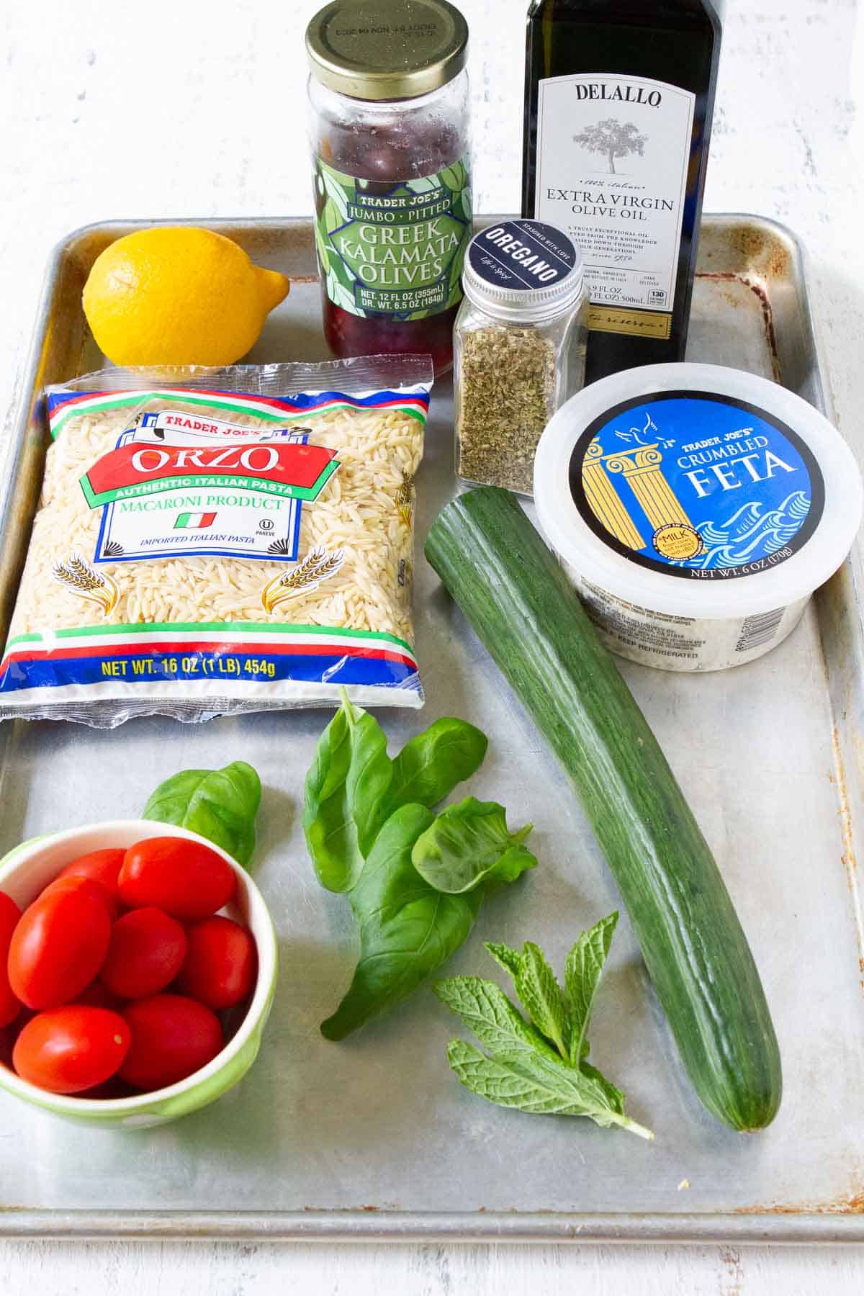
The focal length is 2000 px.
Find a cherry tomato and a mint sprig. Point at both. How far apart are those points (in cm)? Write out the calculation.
Cherry tomato: at (176, 878), depth ≈ 61.9 cm
Mint sprig: at (536, 1041), depth ≈ 63.2 cm
Offset across the image ≈ 12.4 cm
Depth offset = 63.2 - 61.9 = 1.3 cm
Distance = √(offset across the image² + depth offset²) = √(12.4² + 1.3²) = 12.5 cm
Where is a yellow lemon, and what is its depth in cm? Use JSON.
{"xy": [179, 298], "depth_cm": 79.7}
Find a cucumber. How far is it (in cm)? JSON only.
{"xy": [617, 797], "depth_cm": 67.3}
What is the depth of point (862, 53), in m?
1.03
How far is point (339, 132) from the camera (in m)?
0.76
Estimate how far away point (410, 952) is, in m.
0.65
